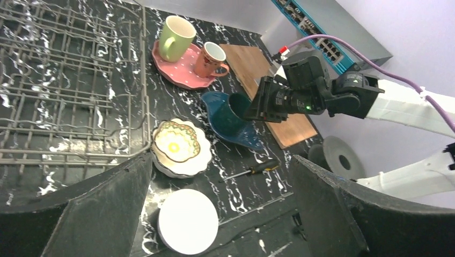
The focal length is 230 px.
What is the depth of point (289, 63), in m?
0.413
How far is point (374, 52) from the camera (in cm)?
61.5
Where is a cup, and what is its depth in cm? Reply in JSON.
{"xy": [177, 36], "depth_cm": 57.3}
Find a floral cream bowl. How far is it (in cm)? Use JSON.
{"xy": [181, 145], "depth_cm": 51.8}
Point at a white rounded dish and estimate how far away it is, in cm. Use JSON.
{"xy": [186, 216], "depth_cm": 40.8}
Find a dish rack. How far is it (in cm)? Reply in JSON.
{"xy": [74, 117], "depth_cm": 44.6}
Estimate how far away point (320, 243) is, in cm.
10.2
